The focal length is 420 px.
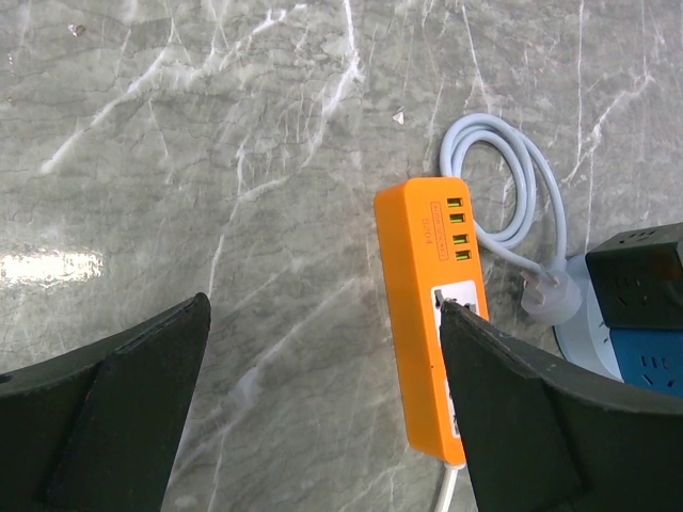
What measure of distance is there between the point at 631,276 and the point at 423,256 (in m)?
0.162

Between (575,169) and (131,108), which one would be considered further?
(575,169)

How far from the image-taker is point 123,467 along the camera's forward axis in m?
0.092

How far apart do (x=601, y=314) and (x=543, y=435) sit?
281mm

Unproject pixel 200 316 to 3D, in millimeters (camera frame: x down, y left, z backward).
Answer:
(19, 47, -140)

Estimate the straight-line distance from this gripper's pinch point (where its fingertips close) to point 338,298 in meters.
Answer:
0.085

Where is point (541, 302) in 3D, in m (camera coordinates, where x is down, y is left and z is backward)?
(0.029, -0.133, -0.273)

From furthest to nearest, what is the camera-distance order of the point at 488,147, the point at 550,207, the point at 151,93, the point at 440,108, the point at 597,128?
the point at 597,128, the point at 550,207, the point at 488,147, the point at 440,108, the point at 151,93

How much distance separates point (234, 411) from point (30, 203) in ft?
0.415

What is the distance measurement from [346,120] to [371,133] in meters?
0.019

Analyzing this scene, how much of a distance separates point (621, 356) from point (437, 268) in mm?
185

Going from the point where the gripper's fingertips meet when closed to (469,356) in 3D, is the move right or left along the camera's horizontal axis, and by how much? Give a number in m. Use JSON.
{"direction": "right", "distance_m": 0.042}

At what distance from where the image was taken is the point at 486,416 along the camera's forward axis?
102 mm

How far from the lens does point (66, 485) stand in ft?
0.242

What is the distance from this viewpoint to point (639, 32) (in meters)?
0.449

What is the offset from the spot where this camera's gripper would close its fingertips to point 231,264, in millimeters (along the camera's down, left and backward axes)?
(-15, 48, -57)

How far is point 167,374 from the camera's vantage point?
0.114 metres

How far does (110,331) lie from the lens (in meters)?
0.179

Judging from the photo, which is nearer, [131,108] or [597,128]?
[131,108]

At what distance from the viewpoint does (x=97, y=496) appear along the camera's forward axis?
0.272ft

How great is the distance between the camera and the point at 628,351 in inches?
11.83

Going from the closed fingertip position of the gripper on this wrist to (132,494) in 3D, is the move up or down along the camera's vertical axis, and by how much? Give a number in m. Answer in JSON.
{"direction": "down", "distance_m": 0.037}

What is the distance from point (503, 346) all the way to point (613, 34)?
470 mm

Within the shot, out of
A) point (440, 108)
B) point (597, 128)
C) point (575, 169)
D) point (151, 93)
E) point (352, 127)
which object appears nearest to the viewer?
point (151, 93)

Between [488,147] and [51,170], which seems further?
[488,147]

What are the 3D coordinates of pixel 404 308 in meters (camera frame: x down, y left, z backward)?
(0.028, -0.036, -0.234)

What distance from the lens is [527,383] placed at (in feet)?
0.264
